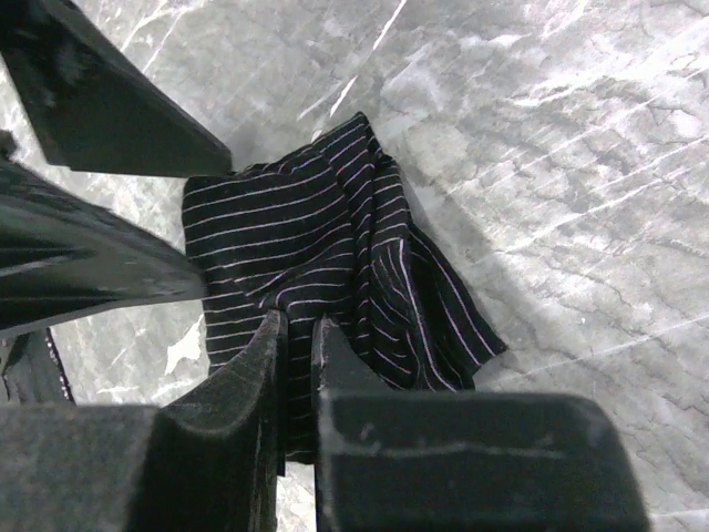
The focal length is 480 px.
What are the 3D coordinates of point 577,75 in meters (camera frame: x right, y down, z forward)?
(0.060, -0.051, 0.131)

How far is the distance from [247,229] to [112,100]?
71mm

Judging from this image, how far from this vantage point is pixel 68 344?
320mm

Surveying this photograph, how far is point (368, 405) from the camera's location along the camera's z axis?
35mm

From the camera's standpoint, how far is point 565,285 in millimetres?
132

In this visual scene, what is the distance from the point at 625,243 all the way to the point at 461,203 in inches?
1.81

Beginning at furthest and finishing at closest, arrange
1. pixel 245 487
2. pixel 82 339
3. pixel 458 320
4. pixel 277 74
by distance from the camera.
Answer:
pixel 82 339 > pixel 277 74 > pixel 458 320 > pixel 245 487

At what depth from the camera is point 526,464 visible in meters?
0.032

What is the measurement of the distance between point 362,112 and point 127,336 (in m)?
0.192

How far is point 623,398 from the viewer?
0.123m

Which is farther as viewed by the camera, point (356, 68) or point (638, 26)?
point (356, 68)

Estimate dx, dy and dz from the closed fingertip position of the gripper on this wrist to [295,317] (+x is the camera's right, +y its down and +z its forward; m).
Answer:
(-0.005, -0.002, 0.004)

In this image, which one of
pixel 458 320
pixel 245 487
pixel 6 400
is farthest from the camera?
pixel 6 400

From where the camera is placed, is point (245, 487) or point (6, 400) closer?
point (245, 487)

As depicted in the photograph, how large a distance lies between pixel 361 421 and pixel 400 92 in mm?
148

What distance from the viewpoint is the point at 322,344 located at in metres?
0.115

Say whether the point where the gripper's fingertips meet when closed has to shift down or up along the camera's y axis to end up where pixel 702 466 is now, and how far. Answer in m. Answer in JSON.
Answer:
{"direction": "down", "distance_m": 0.028}

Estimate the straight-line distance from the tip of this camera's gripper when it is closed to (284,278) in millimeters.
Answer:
21

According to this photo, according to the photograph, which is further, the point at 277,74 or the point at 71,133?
the point at 277,74

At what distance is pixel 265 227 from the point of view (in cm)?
16.4

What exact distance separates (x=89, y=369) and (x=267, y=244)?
209mm

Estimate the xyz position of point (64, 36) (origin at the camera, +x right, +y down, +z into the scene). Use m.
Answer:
(-0.097, -0.077, 0.154)

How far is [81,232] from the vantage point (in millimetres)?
126

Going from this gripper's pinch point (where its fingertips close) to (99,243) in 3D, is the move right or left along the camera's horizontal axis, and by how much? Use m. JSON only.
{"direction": "left", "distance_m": 0.057}

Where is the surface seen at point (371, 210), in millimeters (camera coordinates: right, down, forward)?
(5, -18, 157)

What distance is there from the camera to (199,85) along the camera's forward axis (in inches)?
9.20

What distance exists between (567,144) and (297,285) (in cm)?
8.9
